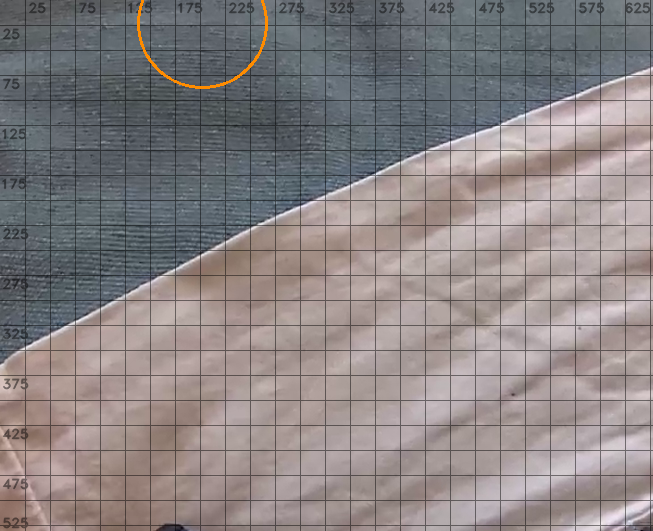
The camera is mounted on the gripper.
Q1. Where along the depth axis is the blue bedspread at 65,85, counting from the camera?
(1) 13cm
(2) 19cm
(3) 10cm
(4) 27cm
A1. (2)

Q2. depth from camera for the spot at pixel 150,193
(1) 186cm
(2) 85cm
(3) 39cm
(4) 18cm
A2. (4)

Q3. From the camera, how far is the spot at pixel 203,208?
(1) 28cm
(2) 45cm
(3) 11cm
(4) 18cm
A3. (4)

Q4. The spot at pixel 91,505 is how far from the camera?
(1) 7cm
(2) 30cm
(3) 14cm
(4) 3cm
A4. (3)

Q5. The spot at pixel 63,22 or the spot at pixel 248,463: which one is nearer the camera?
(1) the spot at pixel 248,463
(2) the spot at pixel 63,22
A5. (1)

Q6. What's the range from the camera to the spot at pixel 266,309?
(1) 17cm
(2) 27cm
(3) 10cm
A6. (1)

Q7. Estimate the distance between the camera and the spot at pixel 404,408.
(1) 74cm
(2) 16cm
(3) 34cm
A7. (2)

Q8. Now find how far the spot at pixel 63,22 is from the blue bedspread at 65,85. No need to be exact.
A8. 3cm

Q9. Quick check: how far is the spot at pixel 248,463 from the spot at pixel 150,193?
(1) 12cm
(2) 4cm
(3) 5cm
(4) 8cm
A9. (4)

